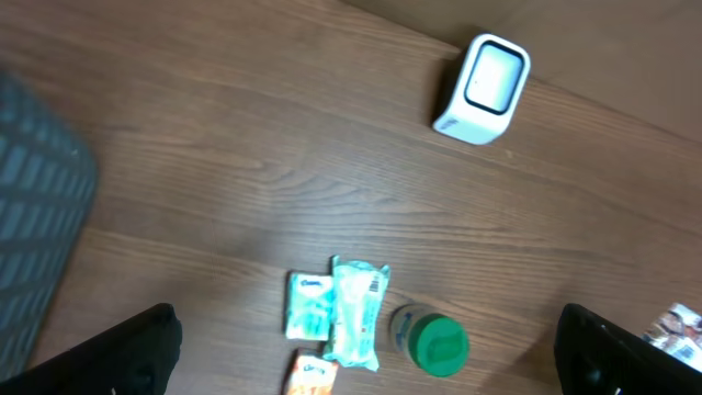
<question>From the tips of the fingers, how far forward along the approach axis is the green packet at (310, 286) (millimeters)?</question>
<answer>260 mm</answer>
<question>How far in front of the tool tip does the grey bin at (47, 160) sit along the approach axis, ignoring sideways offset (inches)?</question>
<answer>7.4 in</answer>
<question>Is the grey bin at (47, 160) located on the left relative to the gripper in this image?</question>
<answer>Yes</answer>
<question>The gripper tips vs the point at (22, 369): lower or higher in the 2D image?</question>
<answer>Higher</answer>
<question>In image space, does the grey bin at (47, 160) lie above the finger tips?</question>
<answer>Yes</answer>
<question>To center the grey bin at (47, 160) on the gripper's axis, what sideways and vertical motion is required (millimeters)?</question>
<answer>Left by 236 mm, down by 22 mm</answer>
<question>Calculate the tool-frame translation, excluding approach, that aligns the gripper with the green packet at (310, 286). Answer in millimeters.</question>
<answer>Left by 49 mm, down by 206 mm</answer>
